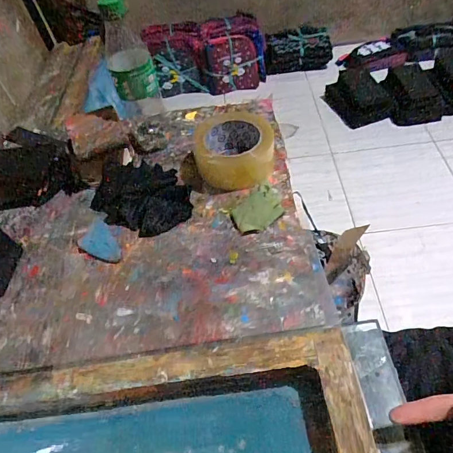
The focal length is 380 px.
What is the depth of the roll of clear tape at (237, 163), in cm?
55.9
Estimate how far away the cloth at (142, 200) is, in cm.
53.9
